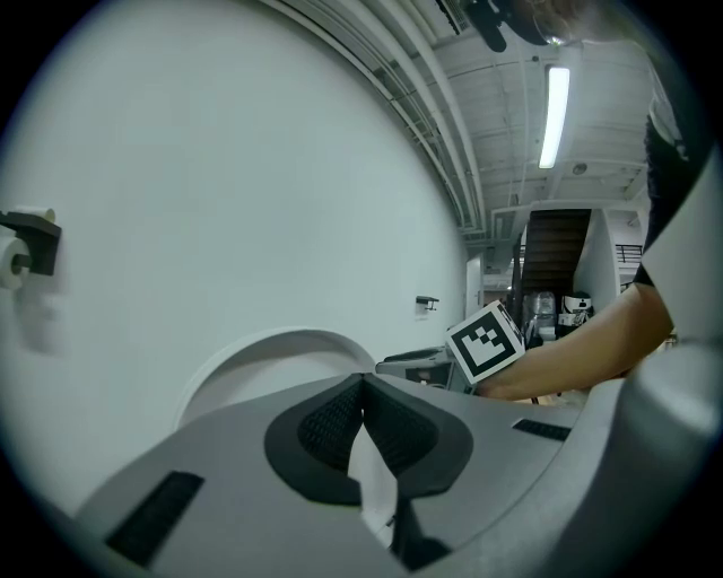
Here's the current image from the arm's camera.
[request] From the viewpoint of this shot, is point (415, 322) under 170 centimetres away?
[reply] yes
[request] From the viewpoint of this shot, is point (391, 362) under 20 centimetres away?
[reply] no
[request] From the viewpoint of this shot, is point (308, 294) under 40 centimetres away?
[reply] no
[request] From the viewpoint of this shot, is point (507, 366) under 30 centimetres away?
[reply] yes
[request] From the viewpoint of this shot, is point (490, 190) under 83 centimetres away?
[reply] no
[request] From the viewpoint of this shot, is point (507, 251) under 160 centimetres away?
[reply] no
